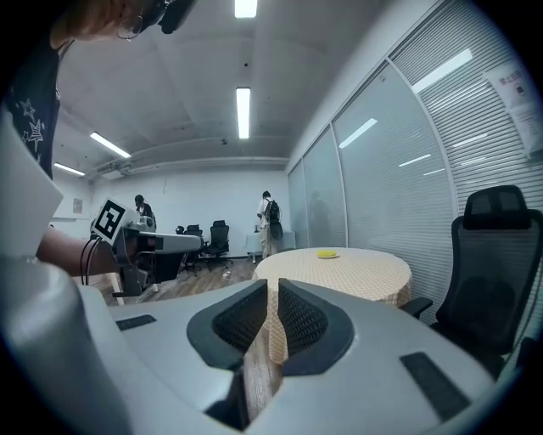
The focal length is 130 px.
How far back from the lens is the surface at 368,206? around 3.6ft
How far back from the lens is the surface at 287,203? around 12.2ft
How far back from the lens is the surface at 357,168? around 3.9ft
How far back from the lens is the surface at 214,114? around 8.3ft
